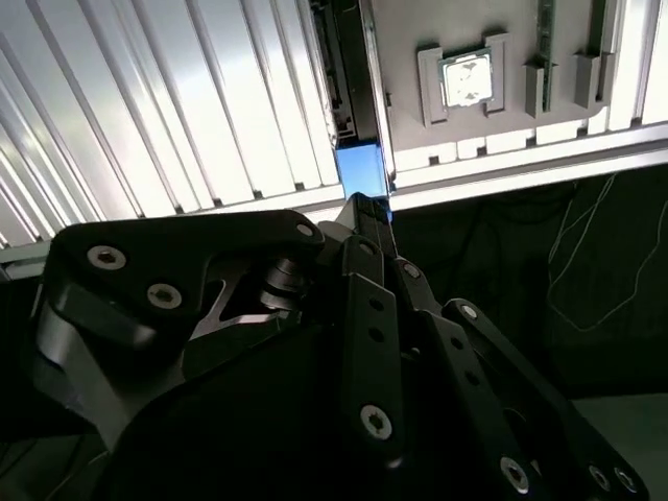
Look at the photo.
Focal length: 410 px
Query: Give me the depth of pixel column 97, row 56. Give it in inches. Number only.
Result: 12.7
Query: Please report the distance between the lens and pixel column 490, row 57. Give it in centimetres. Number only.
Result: 29.1
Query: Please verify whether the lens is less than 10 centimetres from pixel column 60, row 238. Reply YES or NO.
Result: YES
